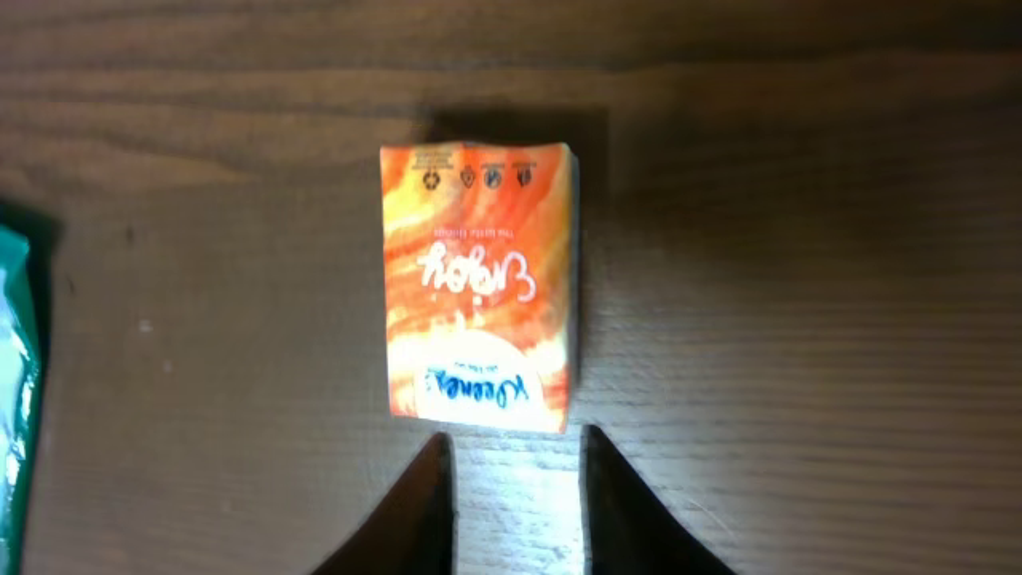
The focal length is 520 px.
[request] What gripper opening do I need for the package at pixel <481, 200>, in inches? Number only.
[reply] 2.0
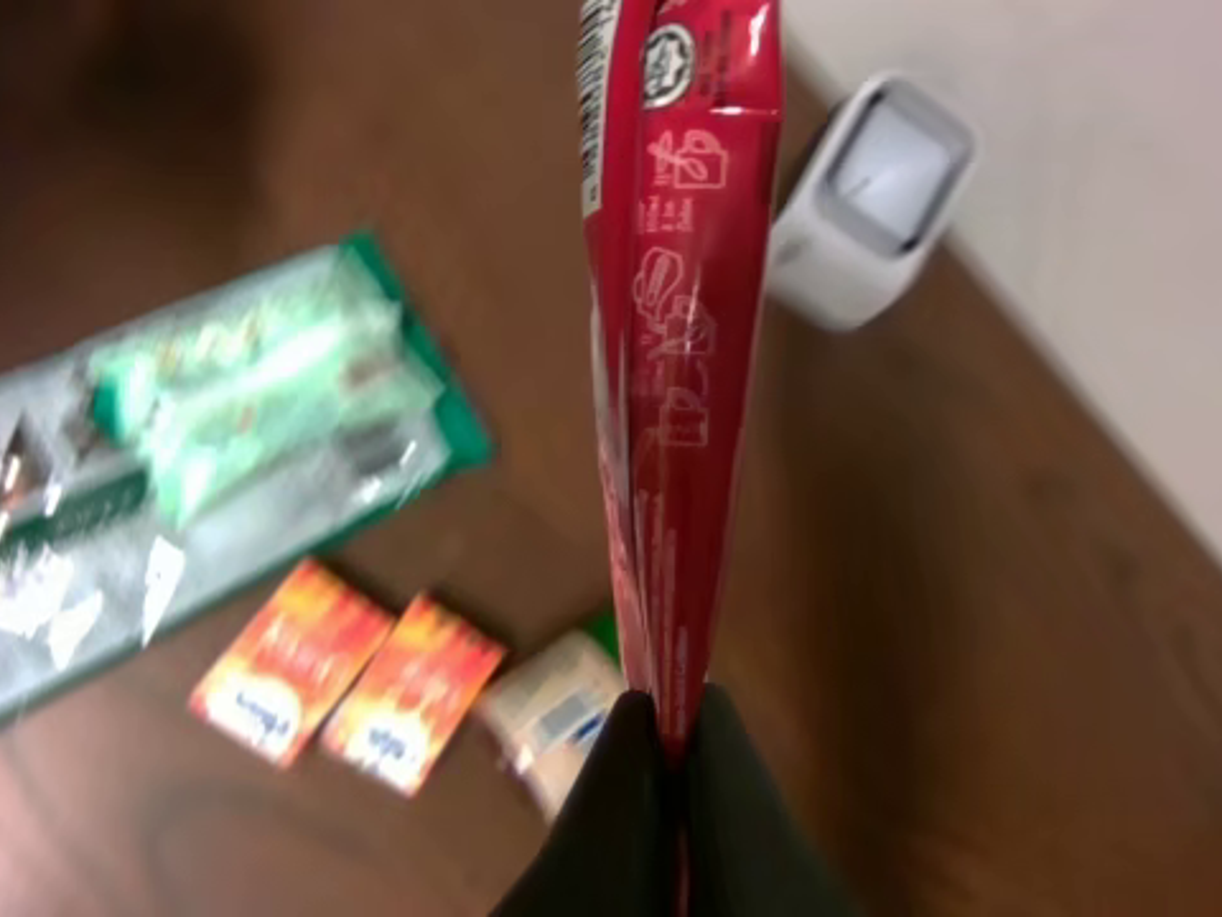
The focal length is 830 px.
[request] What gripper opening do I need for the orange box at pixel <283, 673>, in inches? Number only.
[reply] 2.0
